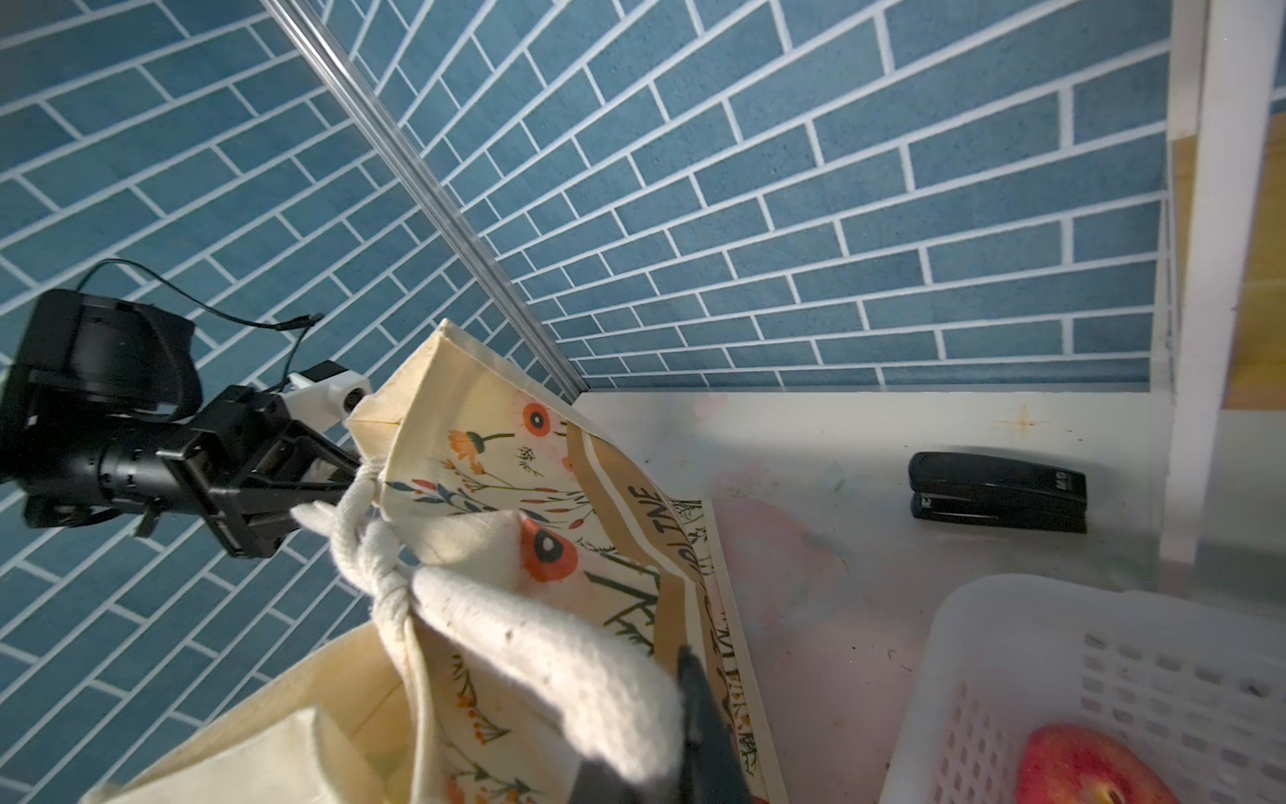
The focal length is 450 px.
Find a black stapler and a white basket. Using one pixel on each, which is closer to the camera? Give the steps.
Black stapler: at (995, 491), depth ≈ 31.5 cm
White basket: at (1114, 695), depth ≈ 20.2 cm
Comparison: 20.2 < 31.5
Answer: white basket
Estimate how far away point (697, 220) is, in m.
0.49
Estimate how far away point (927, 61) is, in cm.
30.7
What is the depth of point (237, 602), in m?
0.57
